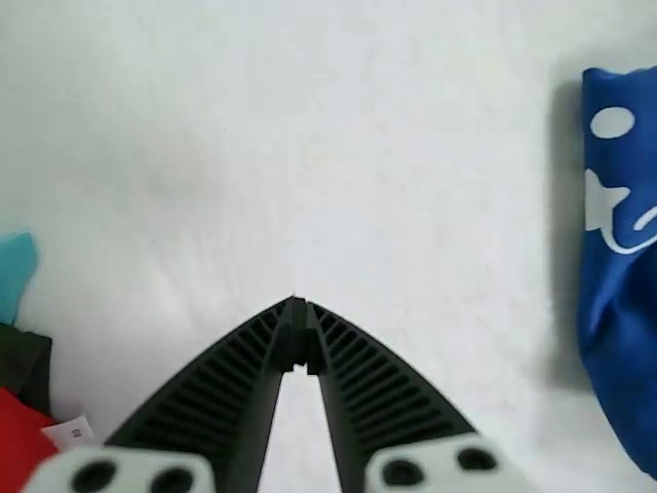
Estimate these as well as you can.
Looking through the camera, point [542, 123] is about 0.168 m away.
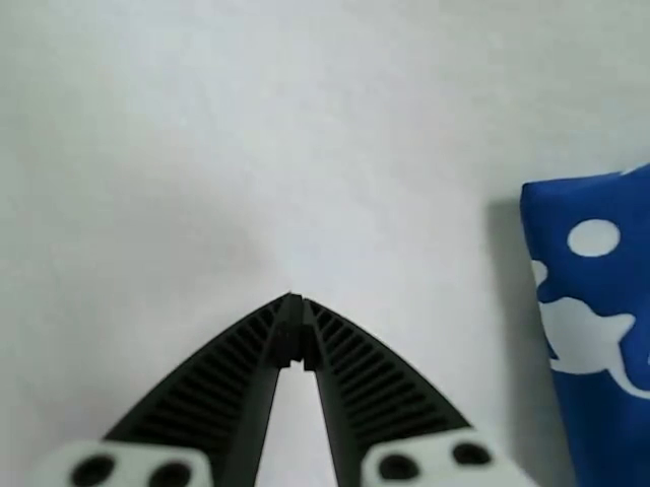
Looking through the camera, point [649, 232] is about 0.116 m away.
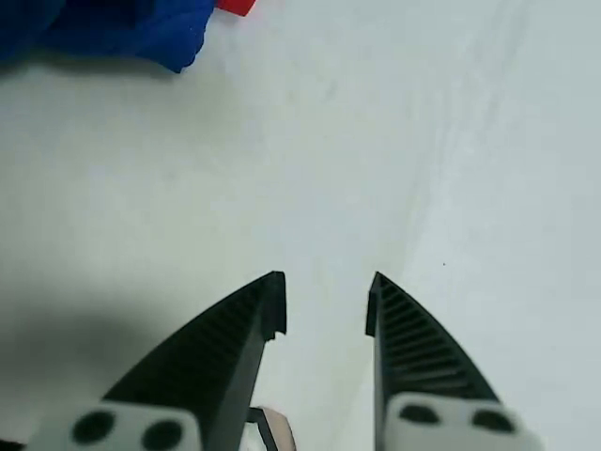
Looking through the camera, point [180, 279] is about 0.215 m away.
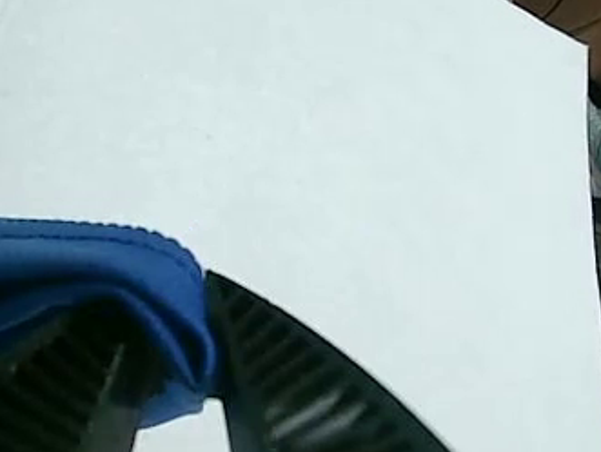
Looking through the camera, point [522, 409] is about 0.435 m away.
